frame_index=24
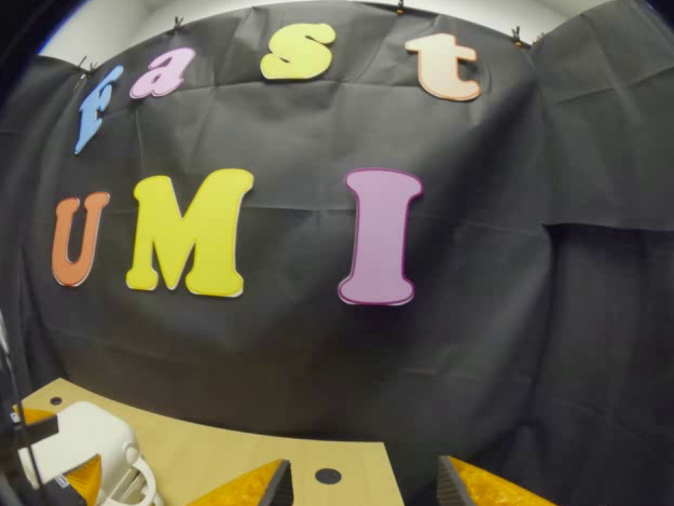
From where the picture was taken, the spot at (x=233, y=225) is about seventy-six centimetres away.
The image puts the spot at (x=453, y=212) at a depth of seventy-six centimetres.
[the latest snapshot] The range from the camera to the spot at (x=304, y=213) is seventy-five centimetres.
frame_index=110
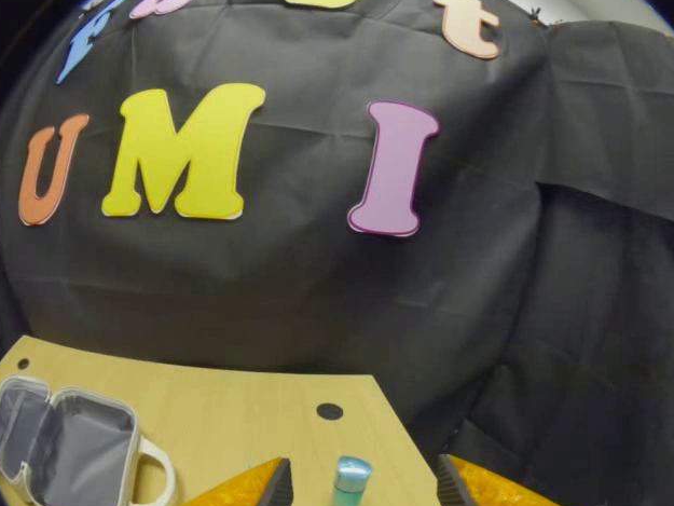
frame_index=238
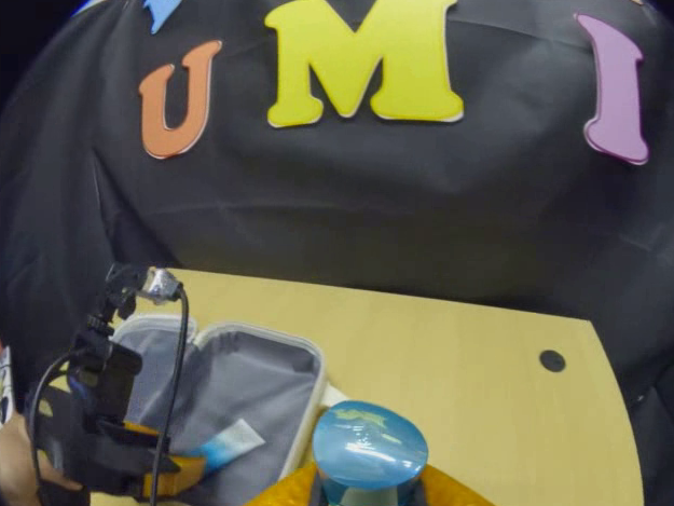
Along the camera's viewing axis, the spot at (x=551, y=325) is fifty-six centimetres out.
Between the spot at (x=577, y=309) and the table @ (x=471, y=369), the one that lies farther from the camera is the spot at (x=577, y=309).
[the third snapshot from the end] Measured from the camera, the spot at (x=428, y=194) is seventy-five centimetres away.
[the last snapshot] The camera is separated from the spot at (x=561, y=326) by fifty-five centimetres.
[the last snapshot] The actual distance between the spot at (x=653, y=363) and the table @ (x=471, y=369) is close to sixty-four centimetres.
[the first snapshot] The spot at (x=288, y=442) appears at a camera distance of seventy centimetres.
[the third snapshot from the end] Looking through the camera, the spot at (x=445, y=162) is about seventy-five centimetres away.
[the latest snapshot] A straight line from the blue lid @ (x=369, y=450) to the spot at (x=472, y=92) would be sixty-two centimetres long.
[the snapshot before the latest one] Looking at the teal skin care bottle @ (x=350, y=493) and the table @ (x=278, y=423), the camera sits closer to the teal skin care bottle.
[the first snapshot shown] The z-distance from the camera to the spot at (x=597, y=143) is sixty-five centimetres.
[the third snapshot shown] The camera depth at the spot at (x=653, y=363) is sixty centimetres.
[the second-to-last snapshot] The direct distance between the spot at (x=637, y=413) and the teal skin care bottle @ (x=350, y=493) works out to sixty-nine centimetres.
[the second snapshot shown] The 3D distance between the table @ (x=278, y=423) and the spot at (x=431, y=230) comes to fifty-seven centimetres.
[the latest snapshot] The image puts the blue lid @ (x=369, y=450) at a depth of ten centimetres.
